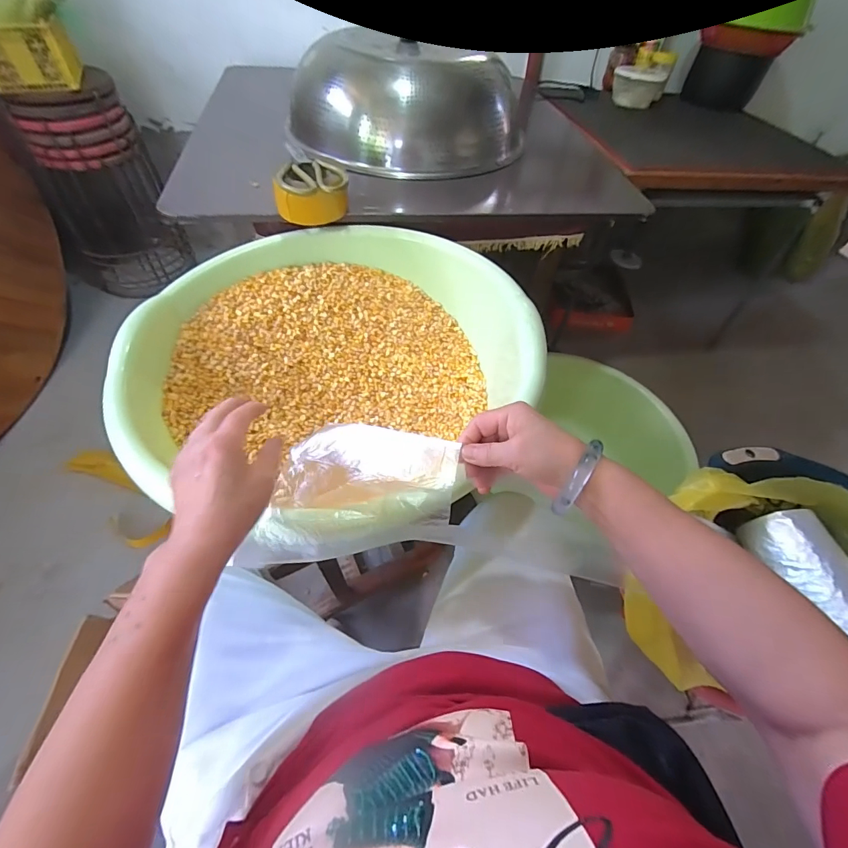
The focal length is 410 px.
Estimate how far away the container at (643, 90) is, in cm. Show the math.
Edge pixels: (612, 81), (668, 80)
Real span ≈ 17.7 cm
Span in pixels = sqrt((668 - 612)^2 + (81 - 80)^2) = 56 px
Depth = focal length * real span / span in pixels = 410 * 17.7 / 56 = 129.6 cm
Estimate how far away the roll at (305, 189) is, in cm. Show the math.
Edge pixels: (273, 193), (348, 193)
Real span ≈ 12.6 cm
Span in pixels = 348 - 273 = 75 px
Depth = focal length * real span / span in pixels = 410 * 12.6 / 75 = 68.9 cm
